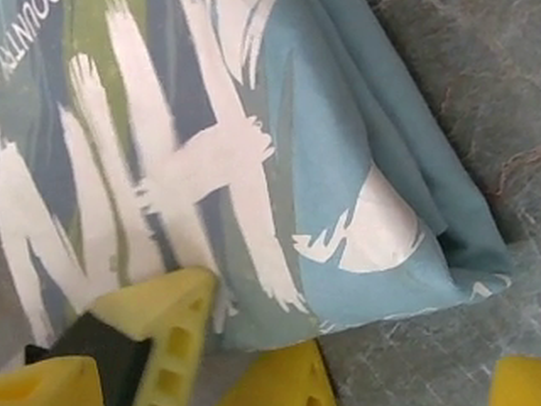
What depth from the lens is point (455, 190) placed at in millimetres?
174

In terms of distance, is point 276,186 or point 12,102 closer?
point 276,186

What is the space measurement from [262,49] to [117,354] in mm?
98

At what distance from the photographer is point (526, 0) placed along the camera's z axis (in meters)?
0.15

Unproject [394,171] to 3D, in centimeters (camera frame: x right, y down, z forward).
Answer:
(3.2, -0.8, 16.7)

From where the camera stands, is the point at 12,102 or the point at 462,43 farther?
the point at 12,102

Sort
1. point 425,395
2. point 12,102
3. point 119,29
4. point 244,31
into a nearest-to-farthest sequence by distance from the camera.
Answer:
1. point 244,31
2. point 119,29
3. point 425,395
4. point 12,102

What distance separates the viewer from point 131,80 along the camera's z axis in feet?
0.69

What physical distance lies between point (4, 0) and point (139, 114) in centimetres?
8.2

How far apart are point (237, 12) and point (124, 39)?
0.187ft

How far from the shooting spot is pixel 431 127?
0.17 m

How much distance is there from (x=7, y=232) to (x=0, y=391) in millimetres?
238

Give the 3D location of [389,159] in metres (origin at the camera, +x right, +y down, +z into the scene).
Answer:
(0.030, -0.011, 0.167)

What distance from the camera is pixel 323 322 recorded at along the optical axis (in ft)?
0.64

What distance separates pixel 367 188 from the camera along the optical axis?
15.9cm

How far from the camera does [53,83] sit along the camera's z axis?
244mm

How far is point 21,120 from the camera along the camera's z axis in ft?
0.90

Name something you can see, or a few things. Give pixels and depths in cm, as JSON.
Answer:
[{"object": "t-shirt", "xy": [168, 76], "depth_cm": 19.5}]
